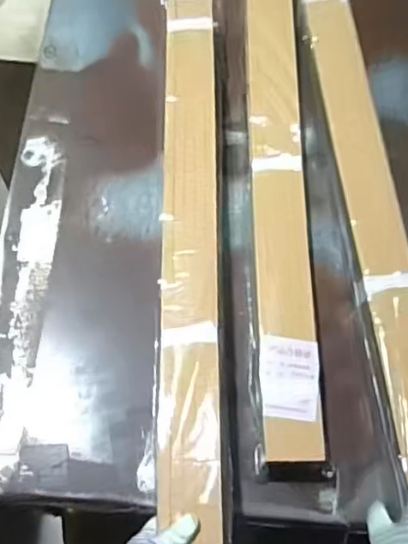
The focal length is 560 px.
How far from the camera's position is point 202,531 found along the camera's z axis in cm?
58.3

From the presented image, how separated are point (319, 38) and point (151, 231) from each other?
1.360 ft

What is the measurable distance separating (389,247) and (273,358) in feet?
0.76

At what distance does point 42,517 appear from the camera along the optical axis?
1281 millimetres

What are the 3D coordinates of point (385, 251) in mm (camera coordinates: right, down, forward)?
(247, -25, 785)

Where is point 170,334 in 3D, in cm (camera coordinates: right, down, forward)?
(-4.3, 7.9, 70.0)

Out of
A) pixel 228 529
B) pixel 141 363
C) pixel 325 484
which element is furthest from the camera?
pixel 141 363

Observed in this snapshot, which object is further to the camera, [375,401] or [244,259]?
[244,259]

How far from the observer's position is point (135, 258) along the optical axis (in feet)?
2.77

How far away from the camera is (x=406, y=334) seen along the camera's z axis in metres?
0.73

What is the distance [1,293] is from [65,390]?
173 mm

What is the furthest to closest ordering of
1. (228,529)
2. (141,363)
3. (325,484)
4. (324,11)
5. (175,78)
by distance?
(324,11) > (175,78) > (141,363) > (325,484) > (228,529)

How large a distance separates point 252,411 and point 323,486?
0.13 meters

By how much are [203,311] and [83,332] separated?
0.19 m

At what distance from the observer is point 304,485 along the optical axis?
0.70 m

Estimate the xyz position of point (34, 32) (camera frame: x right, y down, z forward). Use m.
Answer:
(-0.294, -0.406, 1.048)

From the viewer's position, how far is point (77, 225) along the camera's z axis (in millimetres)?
858

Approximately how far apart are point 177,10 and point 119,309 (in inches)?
19.60

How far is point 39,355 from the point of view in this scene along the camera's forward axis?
76.2 cm

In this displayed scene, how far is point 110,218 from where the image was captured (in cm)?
87.2

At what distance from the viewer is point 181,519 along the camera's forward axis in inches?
23.12

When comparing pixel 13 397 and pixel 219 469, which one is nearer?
pixel 219 469

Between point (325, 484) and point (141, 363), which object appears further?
point (141, 363)
